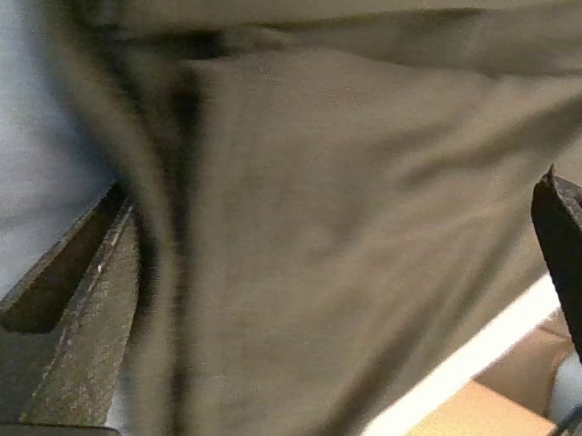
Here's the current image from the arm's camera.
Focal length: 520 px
Quick sanity check: the spot at column 341, row 245 more than 40 centimeters out from the camera?
Nope.
Camera-to-spot at column 147, row 341 range? Roughly is fine.
Approximately 12 centimeters.
Given 20 centimeters, is the spot at column 84, row 128 nearer the camera than that?
Yep.
Are the camera and the spot at column 401, row 311 separated by more than 30 centimeters?
Nope.
How far off is the spot at column 303, row 252 from whoever took this picture? Roughly is fine.
Approximately 15 centimeters.
i need the depth for the spot at column 462, row 36
Roughly is fine.
Approximately 18 centimeters.
depth of the spot at column 510, row 163
Roughly is fine.
Approximately 20 centimeters.
Using depth, how far is the spot at column 462, row 36 from the spot at column 401, row 311? Roughly is fine.
Approximately 10 centimeters.
